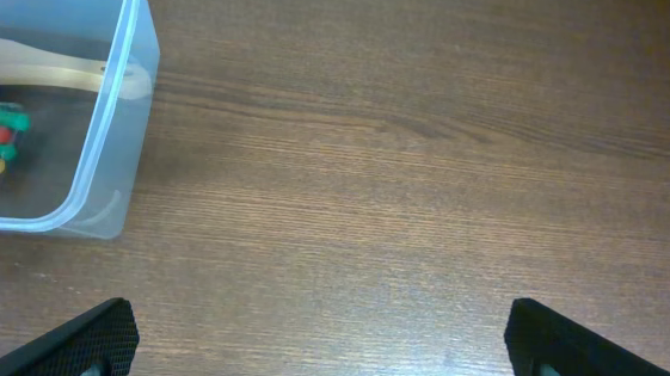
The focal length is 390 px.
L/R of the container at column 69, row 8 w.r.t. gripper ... left
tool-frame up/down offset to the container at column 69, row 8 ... up 2.6 in
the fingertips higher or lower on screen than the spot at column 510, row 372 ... higher
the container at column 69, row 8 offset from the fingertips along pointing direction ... 9.5 in
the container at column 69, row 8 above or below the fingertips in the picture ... above
